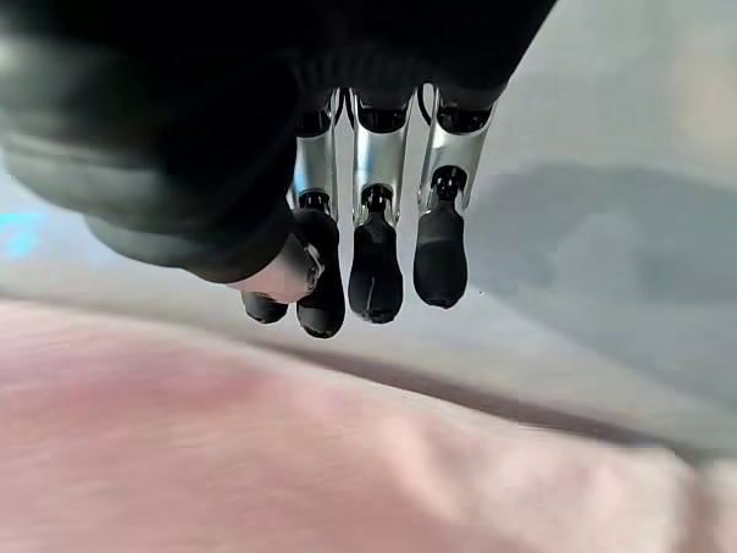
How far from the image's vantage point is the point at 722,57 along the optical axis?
0.18 metres

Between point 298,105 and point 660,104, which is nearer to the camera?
point 298,105

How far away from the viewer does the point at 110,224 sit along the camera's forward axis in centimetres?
6.0

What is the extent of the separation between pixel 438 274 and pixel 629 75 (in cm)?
14.1

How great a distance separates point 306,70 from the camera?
0.233ft

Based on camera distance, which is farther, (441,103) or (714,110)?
(714,110)

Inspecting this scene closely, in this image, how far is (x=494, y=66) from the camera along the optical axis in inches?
3.20

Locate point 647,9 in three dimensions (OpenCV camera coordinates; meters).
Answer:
(0.117, -0.112, 0.172)

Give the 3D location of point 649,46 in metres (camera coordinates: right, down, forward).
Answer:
(0.121, -0.099, 0.177)

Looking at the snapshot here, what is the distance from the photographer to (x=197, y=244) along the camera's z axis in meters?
0.07

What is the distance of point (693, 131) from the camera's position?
7.44 inches

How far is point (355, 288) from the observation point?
0.12 m

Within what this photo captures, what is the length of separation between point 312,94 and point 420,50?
0.091ft

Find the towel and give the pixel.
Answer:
(276, 468)

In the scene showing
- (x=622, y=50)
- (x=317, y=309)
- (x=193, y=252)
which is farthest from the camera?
(x=622, y=50)

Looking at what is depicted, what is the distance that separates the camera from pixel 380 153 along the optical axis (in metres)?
0.12

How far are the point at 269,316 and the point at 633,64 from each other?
0.19 metres
